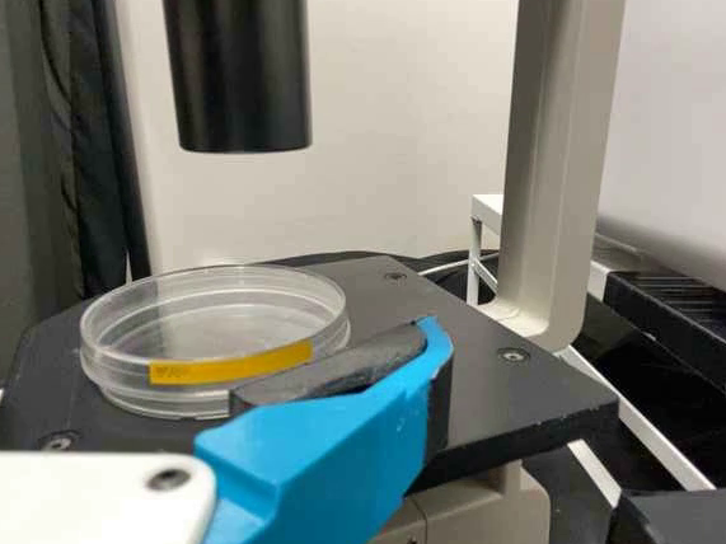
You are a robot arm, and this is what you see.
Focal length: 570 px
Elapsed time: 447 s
Please tell me whether the microscope stage at x=539, y=409 or the petri dish at x=219, y=320 is farther from the camera. Answer: The petri dish.
Which of these two is further from the camera: the spot at x=706, y=524, the spot at x=116, y=48? Answer: The spot at x=116, y=48.
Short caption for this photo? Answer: Petri dish on a microscope stage
distance camera the spot at x=439, y=74
Report lengths in cm. Roughly is fine. Answer: Approximately 105 cm.
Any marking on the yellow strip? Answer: Yes, there is small, faint handwriting at its left end.
What's the camera-distance offset of the spot at x=335, y=142 beyond the spot at x=565, y=59, in cm? Roughly is fine. Answer: Approximately 80 cm.
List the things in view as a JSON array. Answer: ["petri dish", "yellow label", "black stage", "blue and black gripper", "black cylinder", "beige upright arm", "black curtain", "white wall"]
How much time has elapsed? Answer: 447 seconds have elapsed.
